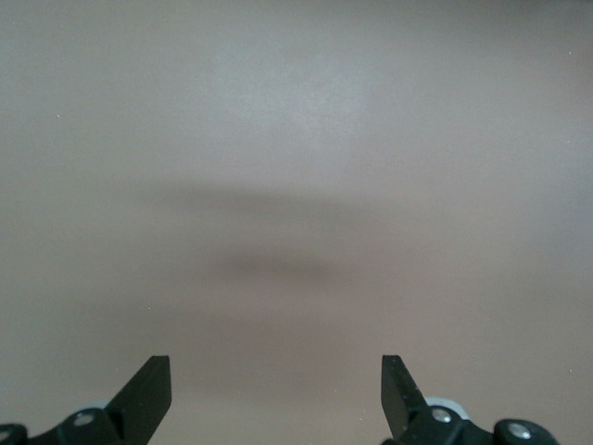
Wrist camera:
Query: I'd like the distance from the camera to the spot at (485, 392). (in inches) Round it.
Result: 23 inches.
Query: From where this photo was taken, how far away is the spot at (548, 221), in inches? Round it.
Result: 20 inches.
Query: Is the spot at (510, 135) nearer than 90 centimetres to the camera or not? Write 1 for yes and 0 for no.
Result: 1
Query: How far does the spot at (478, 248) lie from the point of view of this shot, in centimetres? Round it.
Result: 52 centimetres.
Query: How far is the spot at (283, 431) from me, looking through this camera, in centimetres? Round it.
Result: 59 centimetres.
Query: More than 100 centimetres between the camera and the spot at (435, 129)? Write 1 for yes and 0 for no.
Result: 0
